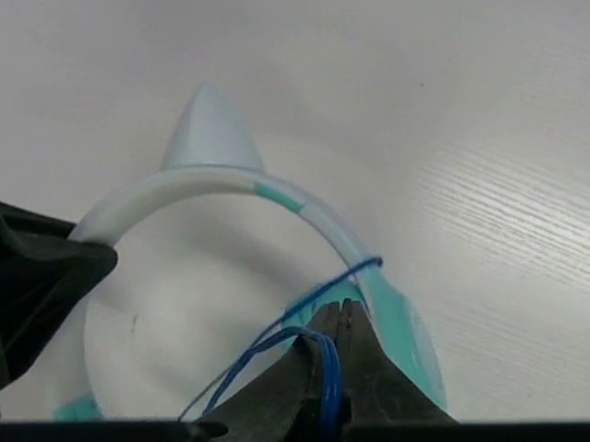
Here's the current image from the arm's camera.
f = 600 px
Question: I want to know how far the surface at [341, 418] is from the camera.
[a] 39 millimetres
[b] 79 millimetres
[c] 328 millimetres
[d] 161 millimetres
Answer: [b]

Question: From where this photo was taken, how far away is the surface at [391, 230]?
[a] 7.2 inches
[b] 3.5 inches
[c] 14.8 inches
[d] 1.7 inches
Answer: [c]

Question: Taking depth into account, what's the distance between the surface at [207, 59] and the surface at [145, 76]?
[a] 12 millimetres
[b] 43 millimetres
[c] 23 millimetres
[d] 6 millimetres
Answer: [b]

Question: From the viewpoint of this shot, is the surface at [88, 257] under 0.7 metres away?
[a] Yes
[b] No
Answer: [a]

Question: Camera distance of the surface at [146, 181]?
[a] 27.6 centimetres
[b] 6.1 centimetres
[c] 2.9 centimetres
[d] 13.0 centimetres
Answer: [a]

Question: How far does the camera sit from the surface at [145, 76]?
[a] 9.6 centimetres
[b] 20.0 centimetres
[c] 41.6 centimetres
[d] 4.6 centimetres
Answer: [c]

